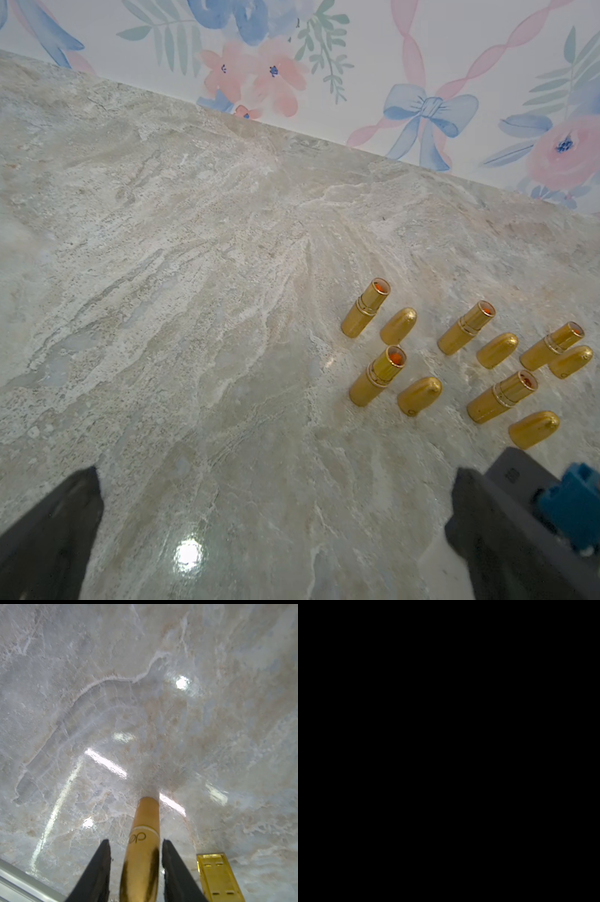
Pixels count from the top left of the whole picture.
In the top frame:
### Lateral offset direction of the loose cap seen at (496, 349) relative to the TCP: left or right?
Right

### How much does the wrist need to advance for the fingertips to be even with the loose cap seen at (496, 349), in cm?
22.0 cm

